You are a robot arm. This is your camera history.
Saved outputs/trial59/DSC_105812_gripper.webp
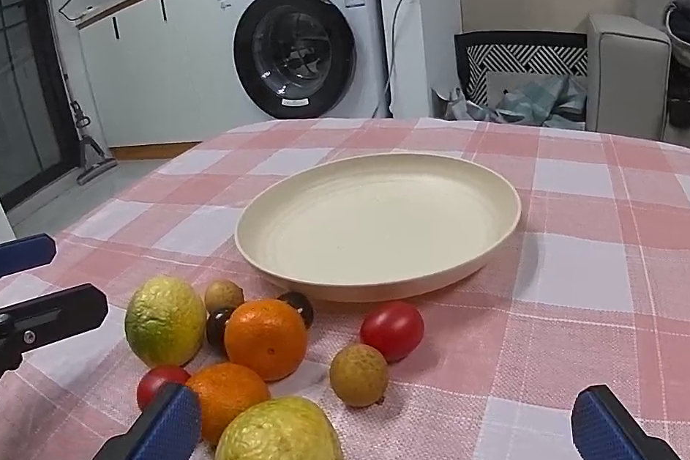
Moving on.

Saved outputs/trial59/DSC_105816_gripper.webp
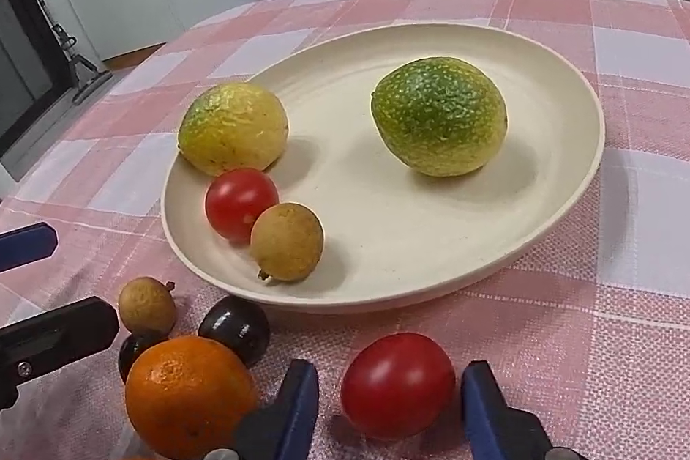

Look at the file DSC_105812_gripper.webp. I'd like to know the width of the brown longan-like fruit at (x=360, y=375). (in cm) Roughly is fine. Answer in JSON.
{"result_cm": 3}
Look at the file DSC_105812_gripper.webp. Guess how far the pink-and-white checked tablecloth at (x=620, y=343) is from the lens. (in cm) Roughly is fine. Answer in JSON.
{"result_cm": 21}
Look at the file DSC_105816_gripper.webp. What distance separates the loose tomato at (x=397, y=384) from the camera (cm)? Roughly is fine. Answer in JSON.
{"result_cm": 11}
